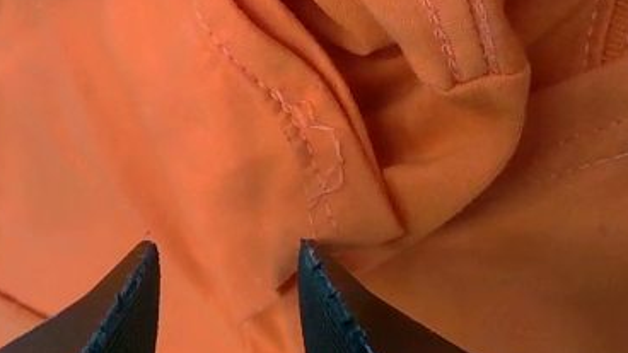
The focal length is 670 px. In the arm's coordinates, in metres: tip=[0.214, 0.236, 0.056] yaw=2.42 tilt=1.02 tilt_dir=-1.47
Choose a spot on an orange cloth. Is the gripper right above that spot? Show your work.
Orange cloth: at (456, 57)
Going straight down, the gripper lands at: (297, 226)
Gap right in the picture: about 0.042 m
Gap up in the picture: about 0.044 m
Picture right, in the arm's axes = (cos(yaw), sin(yaw)) = (cos(2.42), sin(2.42)) = (-0.751, 0.661)
Picture up, in the arm's axes = (-sin(yaw), cos(yaw)) = (-0.661, -0.751)
Move = gap right * picture right + gap up * picture up = 0.042 * (-0.751, 0.661) + 0.044 * (-0.661, -0.751) = (-0.061, -0.005) m
Goal = tip + move = (0.214, 0.236) + (-0.061, -0.005) = (0.153, 0.231) m
Length of the move = sqrt((-0.061)^2 + (-0.005)^2) = 0.061 m
Lined up (within 0.02 m)? 0.061 >= 0.02, so no
